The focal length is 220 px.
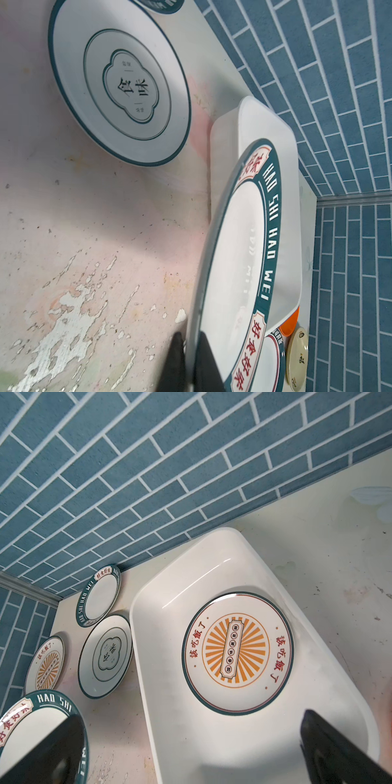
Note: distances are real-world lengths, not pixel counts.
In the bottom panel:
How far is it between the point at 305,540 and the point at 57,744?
1.340ft

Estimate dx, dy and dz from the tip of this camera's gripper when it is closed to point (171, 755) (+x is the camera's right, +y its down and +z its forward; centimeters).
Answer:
(-3.0, 16.3, 20.3)

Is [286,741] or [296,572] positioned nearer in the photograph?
[286,741]

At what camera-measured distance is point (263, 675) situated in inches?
12.23

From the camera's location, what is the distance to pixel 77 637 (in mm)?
613

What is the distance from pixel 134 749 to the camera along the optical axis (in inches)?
14.94

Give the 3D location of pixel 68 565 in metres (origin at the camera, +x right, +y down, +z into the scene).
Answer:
(-0.380, -0.060, 0.645)

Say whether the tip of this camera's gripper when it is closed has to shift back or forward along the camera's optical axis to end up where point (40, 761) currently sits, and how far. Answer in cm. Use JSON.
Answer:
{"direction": "back", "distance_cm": 2.7}

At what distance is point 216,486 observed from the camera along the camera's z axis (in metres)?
0.450

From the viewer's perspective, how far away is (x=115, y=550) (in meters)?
0.599

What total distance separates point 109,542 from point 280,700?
50.2 cm

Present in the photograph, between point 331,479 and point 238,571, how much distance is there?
0.220m

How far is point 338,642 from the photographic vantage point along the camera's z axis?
29.8cm

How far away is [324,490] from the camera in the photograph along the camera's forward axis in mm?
404

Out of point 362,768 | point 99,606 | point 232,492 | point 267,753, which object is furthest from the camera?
point 99,606

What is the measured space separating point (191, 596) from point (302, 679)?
0.236 m

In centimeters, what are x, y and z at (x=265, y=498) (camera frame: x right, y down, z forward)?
(14.4, -17.4, 47.5)

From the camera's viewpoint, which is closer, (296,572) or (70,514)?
(296,572)

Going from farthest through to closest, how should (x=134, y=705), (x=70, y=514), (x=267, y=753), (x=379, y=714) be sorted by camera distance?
(x=70, y=514), (x=134, y=705), (x=267, y=753), (x=379, y=714)

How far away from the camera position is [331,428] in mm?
371

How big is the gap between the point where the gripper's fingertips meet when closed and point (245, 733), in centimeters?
26.0

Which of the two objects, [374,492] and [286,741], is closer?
[286,741]

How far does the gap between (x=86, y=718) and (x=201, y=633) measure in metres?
0.330

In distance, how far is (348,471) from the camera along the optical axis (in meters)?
0.398

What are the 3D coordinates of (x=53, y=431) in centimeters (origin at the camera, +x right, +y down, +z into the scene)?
(-23.0, -23.5, 35.6)

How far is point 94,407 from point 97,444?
51 millimetres

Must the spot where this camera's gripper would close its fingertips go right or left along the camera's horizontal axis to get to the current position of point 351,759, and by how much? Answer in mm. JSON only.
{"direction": "right", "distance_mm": 51}
